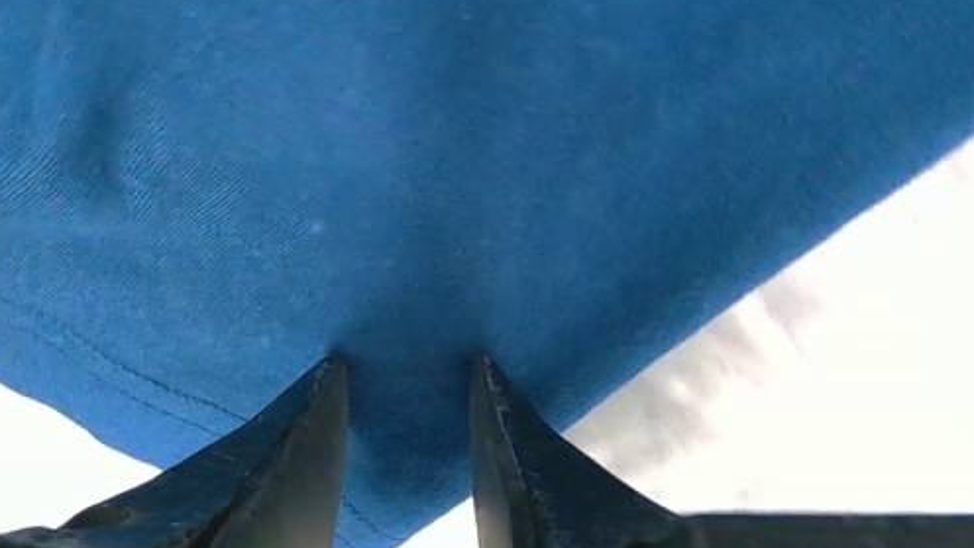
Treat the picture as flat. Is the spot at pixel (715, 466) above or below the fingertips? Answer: below
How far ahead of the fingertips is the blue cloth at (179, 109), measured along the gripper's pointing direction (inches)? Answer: 0.8 in
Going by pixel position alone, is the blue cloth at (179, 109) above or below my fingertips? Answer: above
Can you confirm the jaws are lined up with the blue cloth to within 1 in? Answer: no
